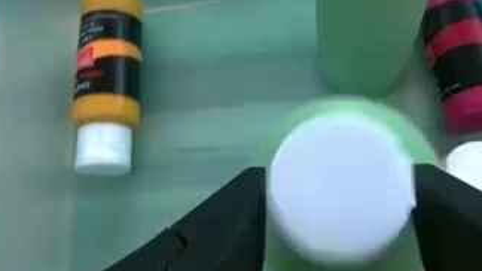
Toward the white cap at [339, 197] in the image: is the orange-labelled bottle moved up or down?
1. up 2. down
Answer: 2. down
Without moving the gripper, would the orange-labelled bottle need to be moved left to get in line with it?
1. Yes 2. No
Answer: 2. No
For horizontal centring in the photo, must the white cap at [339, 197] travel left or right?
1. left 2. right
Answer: 1. left
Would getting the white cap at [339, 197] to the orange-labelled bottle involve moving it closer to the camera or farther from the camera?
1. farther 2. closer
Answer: 1. farther
